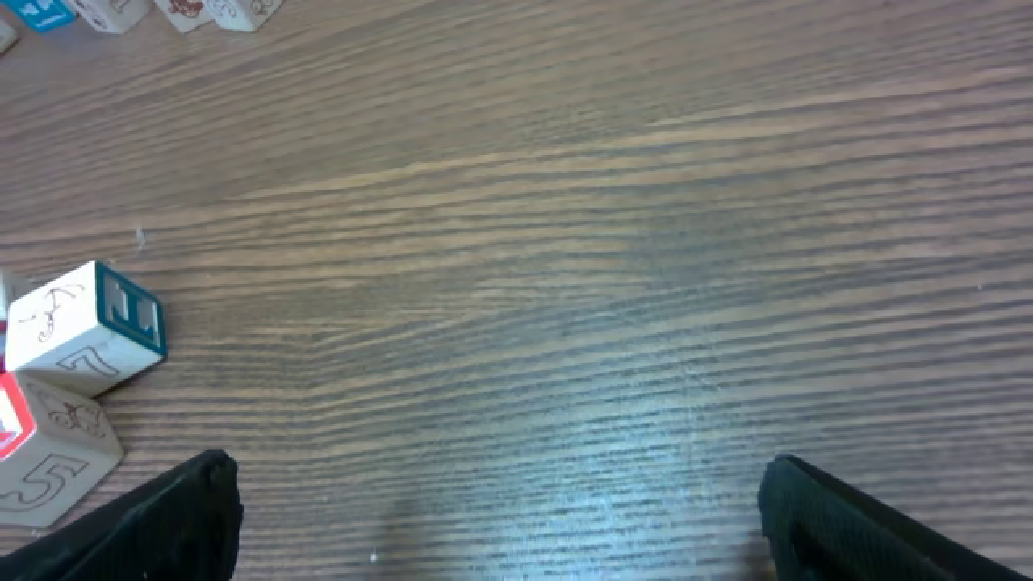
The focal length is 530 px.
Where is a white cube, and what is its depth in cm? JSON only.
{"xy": [87, 321], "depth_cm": 16.2}
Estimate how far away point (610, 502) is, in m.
0.131
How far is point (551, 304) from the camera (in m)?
0.164
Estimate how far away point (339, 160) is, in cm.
22.3
